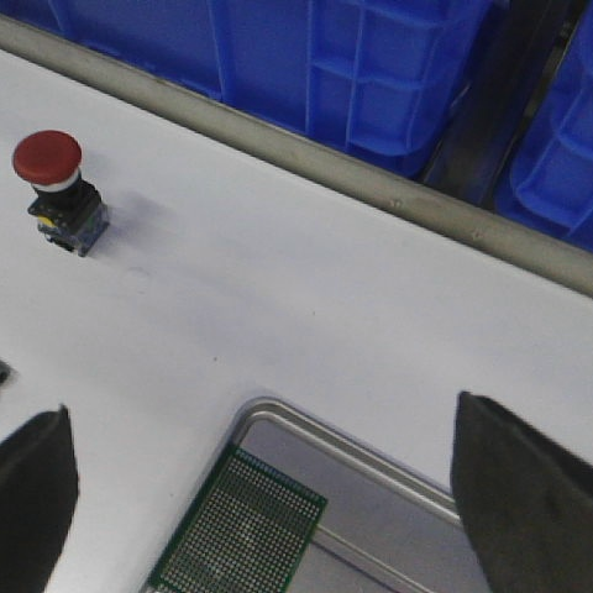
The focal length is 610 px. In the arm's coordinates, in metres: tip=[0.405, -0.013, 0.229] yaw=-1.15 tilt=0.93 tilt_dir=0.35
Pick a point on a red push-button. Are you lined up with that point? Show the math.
Red push-button: at (46, 159)
Spot straight below the gripper: (229, 585)
Error right in the picture ≈ -0.107 m
Error up in the picture ≈ 0.209 m
Picture right, in the arm's axes = (cos(yaw), sin(yaw)) = (cos(-1.15), sin(-1.15)) = (0.408, -0.913)
Picture up, in the arm's axes = (-sin(yaw), cos(yaw)) = (0.913, 0.408)
Move = error right · picture right + error up · picture up = -0.107 · (0.408, -0.913) + 0.209 · (0.913, 0.408) = (0.147, 0.183) m
Target = tip + move = (0.405, -0.013) + (0.147, 0.183) = (0.552, 0.170) m
Length of the move = √(0.147² + 0.183²) = 0.235 m
Lined up (within 0.02 m)? 0.235 ≥ 0.02, so no
